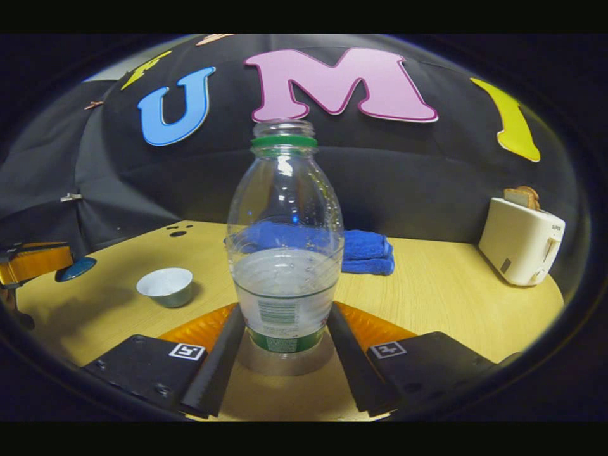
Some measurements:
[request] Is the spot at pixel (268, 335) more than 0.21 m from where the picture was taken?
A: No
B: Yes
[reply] A
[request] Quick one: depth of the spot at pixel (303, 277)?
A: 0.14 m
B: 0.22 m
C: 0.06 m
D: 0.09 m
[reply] D
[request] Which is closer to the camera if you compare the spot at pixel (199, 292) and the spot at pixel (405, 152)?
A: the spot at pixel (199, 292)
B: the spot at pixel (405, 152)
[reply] A
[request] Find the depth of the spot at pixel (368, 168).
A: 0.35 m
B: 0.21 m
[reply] A
